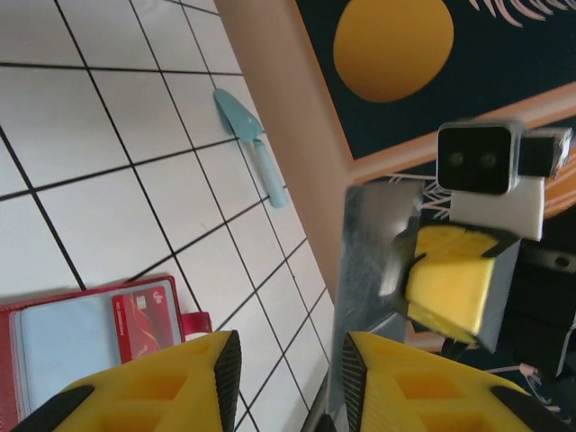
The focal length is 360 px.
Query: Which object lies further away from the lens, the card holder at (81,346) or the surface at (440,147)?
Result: The card holder at (81,346), by depth.
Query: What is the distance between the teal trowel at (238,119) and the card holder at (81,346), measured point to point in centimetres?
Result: Close to 35.5 centimeters.
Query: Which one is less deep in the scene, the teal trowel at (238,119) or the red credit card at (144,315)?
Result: Going with the red credit card.
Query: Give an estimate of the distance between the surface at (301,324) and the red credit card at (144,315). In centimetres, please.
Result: Somewhere around 29.3 centimeters.
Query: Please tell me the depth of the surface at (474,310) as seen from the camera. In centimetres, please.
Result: 15.3 centimeters or so.
